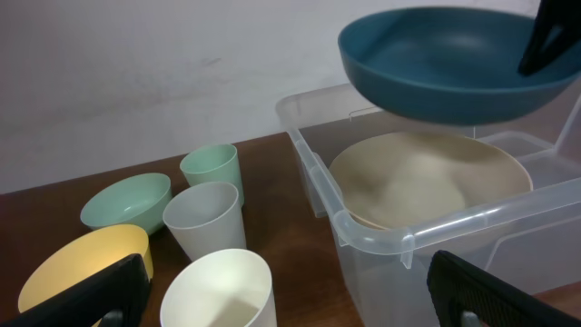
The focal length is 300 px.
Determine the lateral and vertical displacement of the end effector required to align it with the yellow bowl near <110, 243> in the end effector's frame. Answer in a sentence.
The in-plane displacement from the gripper axis to the yellow bowl near <110, 243> amounts to 0.21 m to the left and 0.16 m down.
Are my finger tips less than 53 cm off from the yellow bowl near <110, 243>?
Yes
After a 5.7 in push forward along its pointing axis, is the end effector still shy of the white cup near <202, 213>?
Yes
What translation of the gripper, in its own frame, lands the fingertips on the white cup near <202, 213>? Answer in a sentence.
In the end effector's own frame, reaching the white cup near <202, 213> takes a move of 0.10 m to the left, 0.12 m down and 0.20 m forward.
